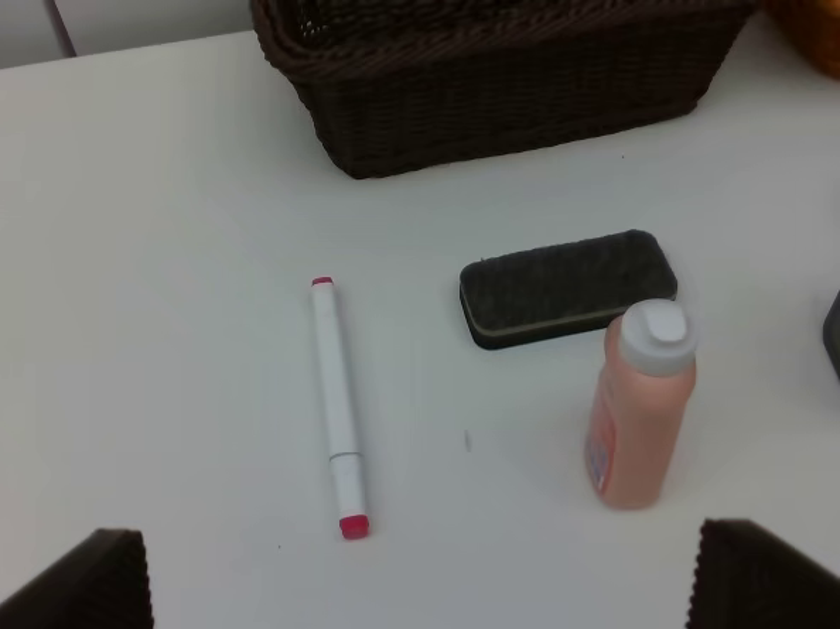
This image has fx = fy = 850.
[request] Is the deeper basket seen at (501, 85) on the gripper's right or left side? Return JSON.
[reply] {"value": "right"}
[request] find the forward offset of the deeper basket from the fingertips along the gripper's pointing direction
Measure in mm. Return JSON.
[reply] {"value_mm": 407}
[request] Which direction, left or right, aligns the end effector with the marker? Return JSON.
[reply] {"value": "left"}
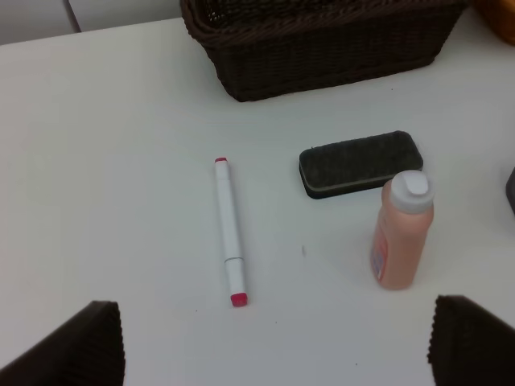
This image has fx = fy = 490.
[request] Is the marker on the gripper's right or left side? Return JSON.
[reply] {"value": "left"}
[request] find the forward offset of the marker from the fingertips along the gripper's pointing direction
Measure in mm. Return JSON.
[reply] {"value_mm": 268}
